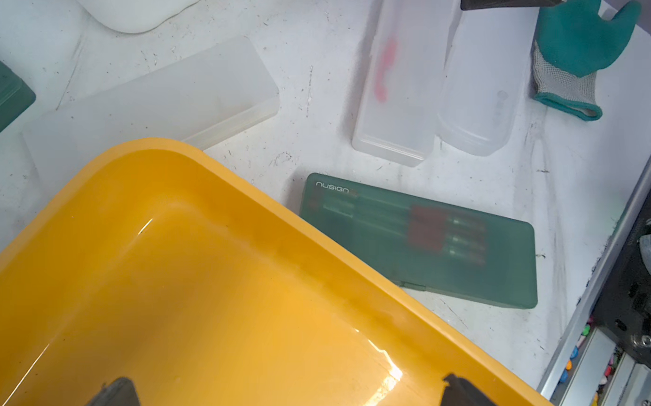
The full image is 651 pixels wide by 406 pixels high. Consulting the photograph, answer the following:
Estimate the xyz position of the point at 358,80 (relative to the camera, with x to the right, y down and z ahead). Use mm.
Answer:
(31, -114, 328)

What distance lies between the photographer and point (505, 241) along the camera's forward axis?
0.919 ft

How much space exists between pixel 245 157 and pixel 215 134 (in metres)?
0.031

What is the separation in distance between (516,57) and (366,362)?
32.6 cm

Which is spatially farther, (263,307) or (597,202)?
(597,202)

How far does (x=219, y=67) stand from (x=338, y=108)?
0.115 meters

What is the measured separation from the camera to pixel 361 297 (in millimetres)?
222

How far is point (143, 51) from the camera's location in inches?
11.36

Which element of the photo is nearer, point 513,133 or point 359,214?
point 359,214

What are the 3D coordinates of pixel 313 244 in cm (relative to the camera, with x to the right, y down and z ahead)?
(-0.9, 2.5, 19.9)

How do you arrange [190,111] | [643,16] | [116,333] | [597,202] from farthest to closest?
1. [643,16]
2. [597,202]
3. [190,111]
4. [116,333]

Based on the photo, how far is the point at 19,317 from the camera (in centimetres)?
17.7

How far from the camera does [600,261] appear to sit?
12.70 inches

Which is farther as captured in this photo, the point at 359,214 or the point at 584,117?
the point at 584,117

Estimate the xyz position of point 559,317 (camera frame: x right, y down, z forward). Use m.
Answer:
(0.205, 0.096, 0.298)

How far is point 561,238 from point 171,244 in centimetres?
35.3

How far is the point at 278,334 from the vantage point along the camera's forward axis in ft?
0.780

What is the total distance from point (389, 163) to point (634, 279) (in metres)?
0.241

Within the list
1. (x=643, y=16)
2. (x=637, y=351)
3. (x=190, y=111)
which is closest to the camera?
(x=190, y=111)

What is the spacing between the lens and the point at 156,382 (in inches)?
8.32

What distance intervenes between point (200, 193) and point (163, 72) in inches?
4.21

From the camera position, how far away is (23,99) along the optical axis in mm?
244

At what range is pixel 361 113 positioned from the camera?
0.296 metres
